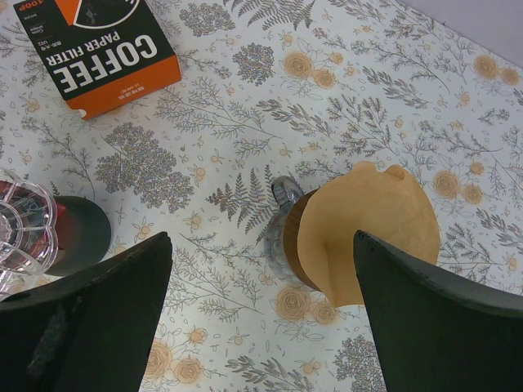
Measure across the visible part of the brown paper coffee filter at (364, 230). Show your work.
Actual size ≈ 10.7 cm
Endpoints: (301, 266), (426, 196)
Size in the image = √((426 - 301)² + (266 - 196)²) = 143 px
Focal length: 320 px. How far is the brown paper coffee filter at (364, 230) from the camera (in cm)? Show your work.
Distance from the camera = focal length × actual size / size in the image = 320 × 10.7 / 143 = 23.9 cm
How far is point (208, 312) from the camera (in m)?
0.373
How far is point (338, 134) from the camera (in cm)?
43.1
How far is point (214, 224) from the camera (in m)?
0.391
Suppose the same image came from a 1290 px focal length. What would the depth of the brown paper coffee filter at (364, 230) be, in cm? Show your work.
Distance from the camera = focal length × actual size / size in the image = 1290 × 10.7 / 143 = 96.5 cm
